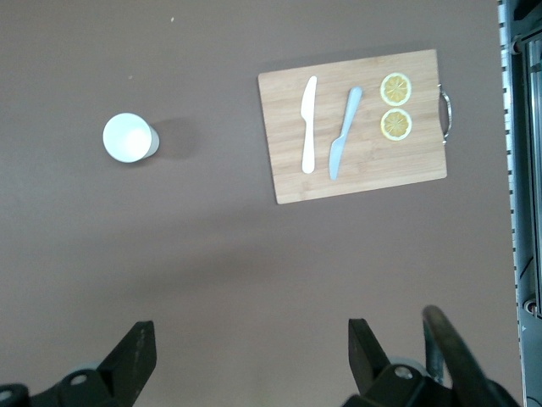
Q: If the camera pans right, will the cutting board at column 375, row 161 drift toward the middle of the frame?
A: yes
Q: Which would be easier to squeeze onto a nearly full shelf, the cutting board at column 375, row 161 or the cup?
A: the cup
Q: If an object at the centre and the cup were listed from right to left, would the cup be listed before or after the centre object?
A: after
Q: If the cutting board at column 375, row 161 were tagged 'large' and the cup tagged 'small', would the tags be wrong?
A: no
